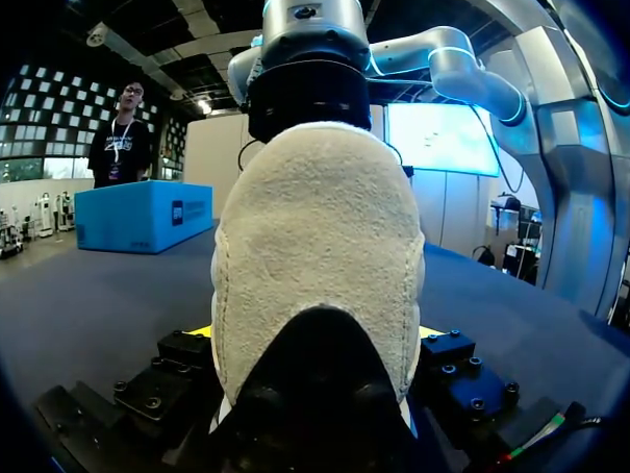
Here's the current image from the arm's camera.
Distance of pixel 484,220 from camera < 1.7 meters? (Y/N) N
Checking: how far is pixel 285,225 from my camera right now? approx. 0.06 meters
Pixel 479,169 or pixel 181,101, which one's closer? pixel 479,169
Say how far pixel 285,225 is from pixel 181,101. approx. 6.62 meters
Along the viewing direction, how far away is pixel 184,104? approx. 4.48 meters
